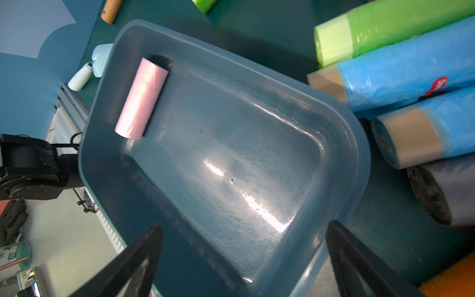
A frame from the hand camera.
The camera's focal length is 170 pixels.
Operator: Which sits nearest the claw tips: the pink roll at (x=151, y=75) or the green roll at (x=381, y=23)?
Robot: green roll
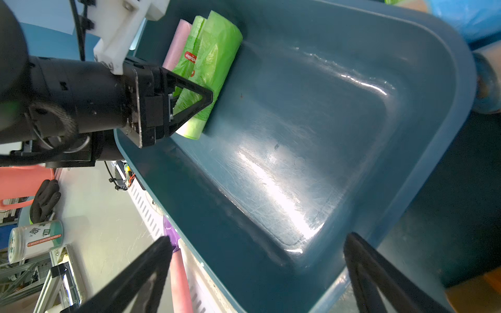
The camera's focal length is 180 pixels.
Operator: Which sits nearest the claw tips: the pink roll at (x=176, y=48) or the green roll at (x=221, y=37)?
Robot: green roll
